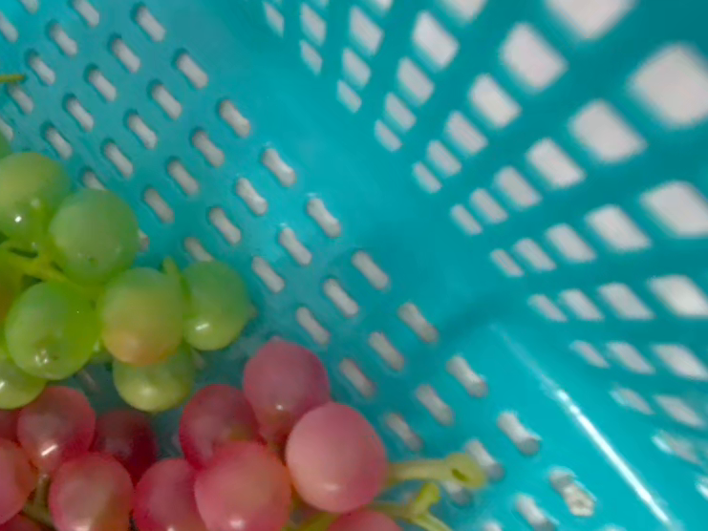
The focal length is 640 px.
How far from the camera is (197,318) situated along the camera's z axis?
145 millimetres

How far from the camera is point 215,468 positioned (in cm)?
13.2

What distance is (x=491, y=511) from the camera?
0.506 feet

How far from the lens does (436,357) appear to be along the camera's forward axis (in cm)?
15.3

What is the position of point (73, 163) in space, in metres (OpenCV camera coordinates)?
(-0.073, -0.025, 0.157)

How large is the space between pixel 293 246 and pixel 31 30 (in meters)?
0.087

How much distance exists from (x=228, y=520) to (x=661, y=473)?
8.9 centimetres

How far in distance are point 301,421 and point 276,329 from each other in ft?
0.086

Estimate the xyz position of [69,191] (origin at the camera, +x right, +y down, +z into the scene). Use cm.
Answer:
(-6.9, -1.7, 14.6)

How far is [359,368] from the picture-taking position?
0.155m

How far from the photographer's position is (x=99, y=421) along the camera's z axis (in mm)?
154

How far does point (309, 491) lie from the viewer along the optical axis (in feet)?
0.429

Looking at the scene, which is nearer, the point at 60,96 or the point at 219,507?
the point at 219,507

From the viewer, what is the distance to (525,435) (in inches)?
6.02

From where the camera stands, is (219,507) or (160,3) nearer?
(219,507)

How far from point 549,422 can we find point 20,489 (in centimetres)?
12.2

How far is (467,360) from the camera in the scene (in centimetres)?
15.3

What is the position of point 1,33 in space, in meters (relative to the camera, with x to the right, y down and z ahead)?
(-0.093, -0.057, 0.157)

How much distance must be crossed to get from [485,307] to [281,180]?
0.053 meters

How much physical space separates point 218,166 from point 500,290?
0.069m
